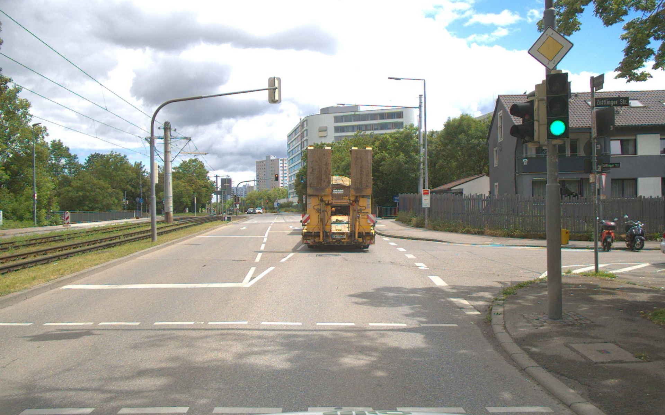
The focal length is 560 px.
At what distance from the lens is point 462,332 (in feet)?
22.8

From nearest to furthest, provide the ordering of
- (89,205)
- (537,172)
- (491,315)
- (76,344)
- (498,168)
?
(76,344) < (491,315) < (537,172) < (498,168) < (89,205)

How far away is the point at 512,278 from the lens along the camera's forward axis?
12.4 metres

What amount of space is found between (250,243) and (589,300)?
55.0ft

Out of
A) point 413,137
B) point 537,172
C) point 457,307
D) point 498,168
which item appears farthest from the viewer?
point 413,137

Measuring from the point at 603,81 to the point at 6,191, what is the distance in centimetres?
4931

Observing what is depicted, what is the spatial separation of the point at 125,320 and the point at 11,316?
1.70m

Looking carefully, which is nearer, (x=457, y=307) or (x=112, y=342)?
(x=112, y=342)

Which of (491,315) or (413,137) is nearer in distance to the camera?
(491,315)

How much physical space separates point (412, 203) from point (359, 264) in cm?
2248

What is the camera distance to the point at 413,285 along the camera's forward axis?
11214 millimetres

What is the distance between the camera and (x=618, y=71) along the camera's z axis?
10.8 meters

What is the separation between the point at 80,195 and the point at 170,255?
209 ft

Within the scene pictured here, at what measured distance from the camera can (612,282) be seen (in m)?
10.9

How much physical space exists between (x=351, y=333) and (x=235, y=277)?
18.2 ft

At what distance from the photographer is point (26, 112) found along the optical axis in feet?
171

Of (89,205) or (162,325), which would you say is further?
(89,205)

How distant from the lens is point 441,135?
54.5 metres

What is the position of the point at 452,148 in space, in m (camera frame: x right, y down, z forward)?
(10.94, -5.08, 53.53)

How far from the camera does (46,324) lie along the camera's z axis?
7.16 meters

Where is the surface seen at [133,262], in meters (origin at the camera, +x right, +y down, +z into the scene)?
(-5.51, 1.49, 15.05)

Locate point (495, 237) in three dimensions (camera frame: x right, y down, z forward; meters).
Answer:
(7.61, 1.55, 27.03)

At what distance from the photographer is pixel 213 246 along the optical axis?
2100 cm
